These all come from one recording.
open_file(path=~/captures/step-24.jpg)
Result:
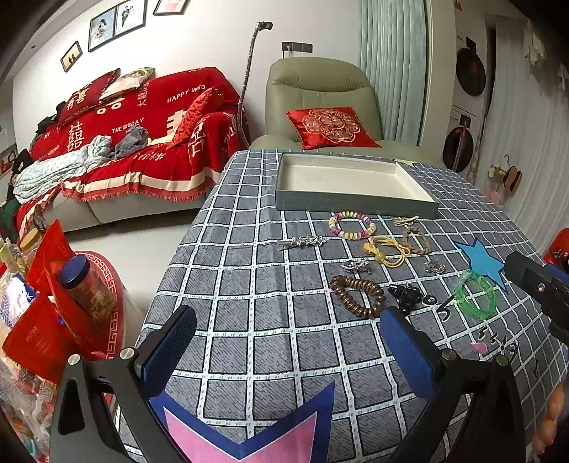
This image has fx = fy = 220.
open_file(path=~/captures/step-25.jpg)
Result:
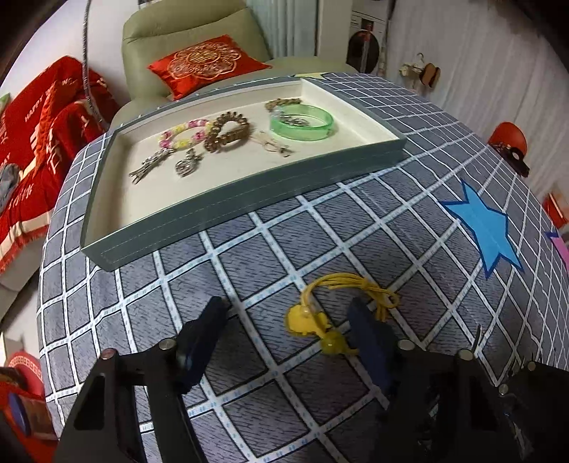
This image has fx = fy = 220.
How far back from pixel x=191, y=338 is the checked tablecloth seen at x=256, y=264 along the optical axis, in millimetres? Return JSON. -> {"value_mm": 59}
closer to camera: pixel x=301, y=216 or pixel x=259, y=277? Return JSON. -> {"value": "pixel x=259, y=277"}
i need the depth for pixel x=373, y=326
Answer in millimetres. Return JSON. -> {"value_mm": 87}
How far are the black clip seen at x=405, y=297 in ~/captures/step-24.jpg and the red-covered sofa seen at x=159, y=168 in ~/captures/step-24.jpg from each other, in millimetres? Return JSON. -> {"value_mm": 1122}
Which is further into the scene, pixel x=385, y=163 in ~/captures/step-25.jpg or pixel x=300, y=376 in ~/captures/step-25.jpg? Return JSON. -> {"value": "pixel x=385, y=163 in ~/captures/step-25.jpg"}
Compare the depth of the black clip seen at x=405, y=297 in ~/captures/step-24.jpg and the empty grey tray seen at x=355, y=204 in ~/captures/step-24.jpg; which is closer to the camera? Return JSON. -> {"value": "black clip"}
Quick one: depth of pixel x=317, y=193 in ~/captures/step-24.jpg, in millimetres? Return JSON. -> {"value_mm": 318}
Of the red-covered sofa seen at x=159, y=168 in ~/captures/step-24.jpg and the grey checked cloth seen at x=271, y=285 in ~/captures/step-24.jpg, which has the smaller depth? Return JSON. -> {"value": "grey checked cloth"}
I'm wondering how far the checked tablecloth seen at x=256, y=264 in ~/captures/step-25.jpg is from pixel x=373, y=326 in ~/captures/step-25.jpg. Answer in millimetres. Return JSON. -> {"value_mm": 80}
